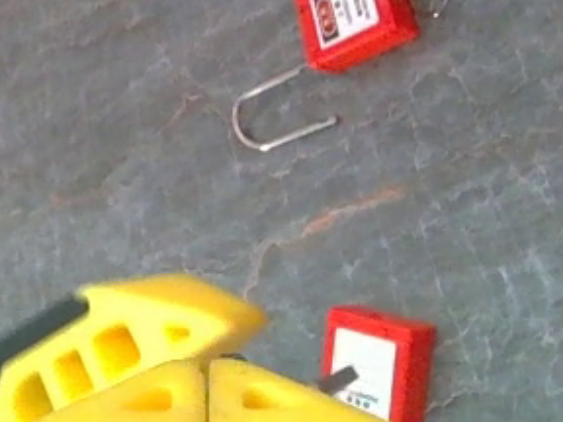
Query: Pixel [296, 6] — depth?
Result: Estimated at 0.335 m.
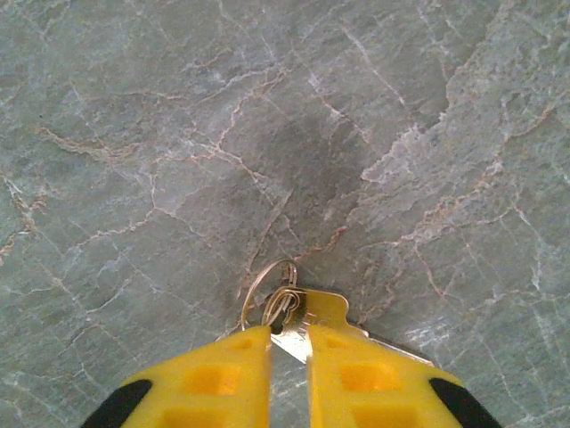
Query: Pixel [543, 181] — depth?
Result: Estimated at 0.095 m.
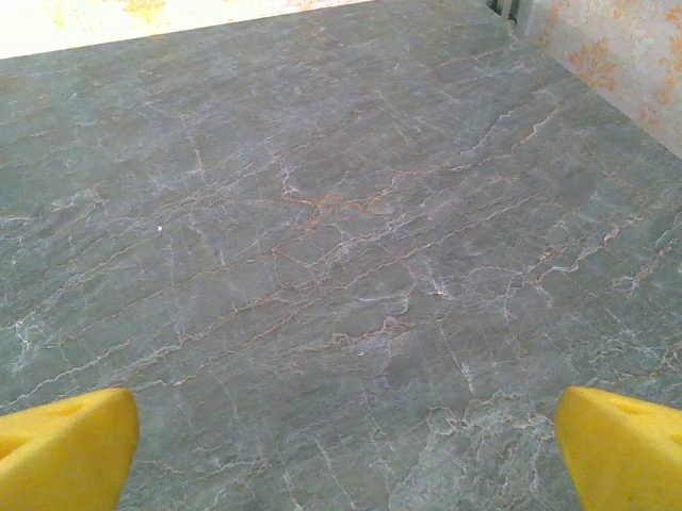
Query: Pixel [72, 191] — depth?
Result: Estimated at 0.244 m.
